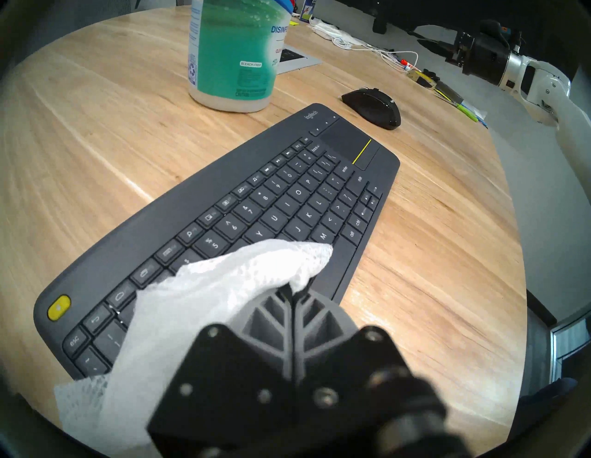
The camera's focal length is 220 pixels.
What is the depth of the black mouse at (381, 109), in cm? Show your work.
Actual size: about 9.4 cm
Edges: (352, 91), (400, 122)
Size in pixels = sqrt((400 - 352)^2 + (122 - 91)^2) = 57 px
Depth = focal length * actual size / size in pixels = 220 * 9.4 / 57 = 36.3 cm
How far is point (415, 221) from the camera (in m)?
0.24
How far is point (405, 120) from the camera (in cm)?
41.3
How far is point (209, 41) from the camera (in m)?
0.19
